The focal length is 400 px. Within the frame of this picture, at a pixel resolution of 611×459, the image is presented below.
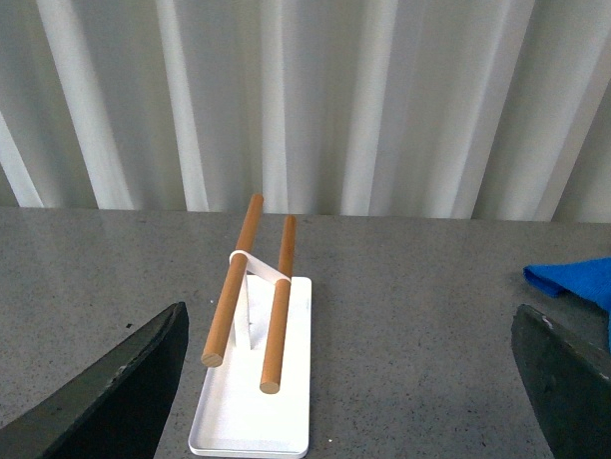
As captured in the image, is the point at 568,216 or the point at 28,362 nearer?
the point at 28,362

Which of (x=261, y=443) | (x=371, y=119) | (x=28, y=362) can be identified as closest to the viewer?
(x=261, y=443)

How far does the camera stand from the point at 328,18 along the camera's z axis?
1.810 feet

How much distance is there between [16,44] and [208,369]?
0.543 m

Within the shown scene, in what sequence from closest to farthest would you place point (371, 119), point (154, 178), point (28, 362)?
point (28, 362)
point (371, 119)
point (154, 178)

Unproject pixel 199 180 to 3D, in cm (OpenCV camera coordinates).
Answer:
(-17.5, -8.1, 66.1)

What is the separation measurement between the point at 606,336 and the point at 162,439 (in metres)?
0.511

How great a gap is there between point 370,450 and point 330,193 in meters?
0.444

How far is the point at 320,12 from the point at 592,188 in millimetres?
557

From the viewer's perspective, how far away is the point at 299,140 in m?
0.631

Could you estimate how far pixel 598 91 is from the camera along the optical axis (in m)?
0.584

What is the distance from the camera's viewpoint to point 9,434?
0.059 metres

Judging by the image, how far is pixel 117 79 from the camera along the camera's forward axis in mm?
594

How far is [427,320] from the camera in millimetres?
486

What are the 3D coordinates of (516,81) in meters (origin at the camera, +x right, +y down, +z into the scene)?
(0.325, -0.227, 0.608)

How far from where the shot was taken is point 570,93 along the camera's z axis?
0.588m

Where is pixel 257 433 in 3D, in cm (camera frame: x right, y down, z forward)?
(-4.3, 18.2, 35.2)

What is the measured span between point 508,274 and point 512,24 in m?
0.347

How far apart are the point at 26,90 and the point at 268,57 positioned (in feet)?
1.235

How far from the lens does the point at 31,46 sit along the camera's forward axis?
23.06 inches

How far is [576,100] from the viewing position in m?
0.586

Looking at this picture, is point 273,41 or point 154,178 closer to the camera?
point 273,41

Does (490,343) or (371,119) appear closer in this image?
(490,343)
